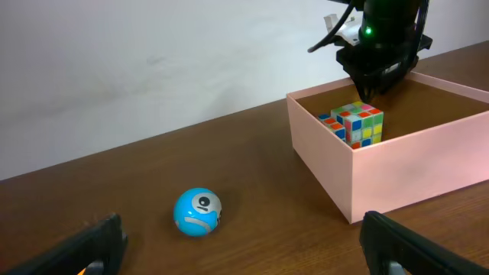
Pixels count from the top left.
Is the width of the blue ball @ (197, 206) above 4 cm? Yes.
